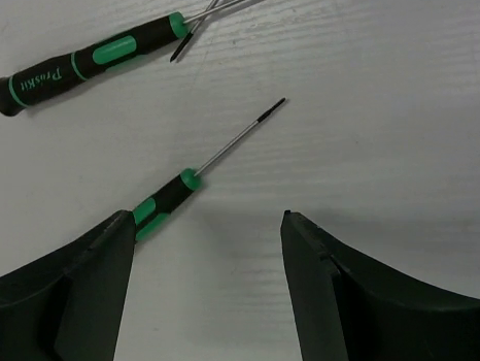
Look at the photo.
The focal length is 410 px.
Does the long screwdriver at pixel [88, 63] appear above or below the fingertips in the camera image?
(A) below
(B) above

B

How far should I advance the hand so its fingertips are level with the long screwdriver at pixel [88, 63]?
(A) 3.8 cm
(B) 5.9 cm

B

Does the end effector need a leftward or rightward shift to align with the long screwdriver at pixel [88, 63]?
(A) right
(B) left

B

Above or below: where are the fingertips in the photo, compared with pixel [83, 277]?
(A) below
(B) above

B

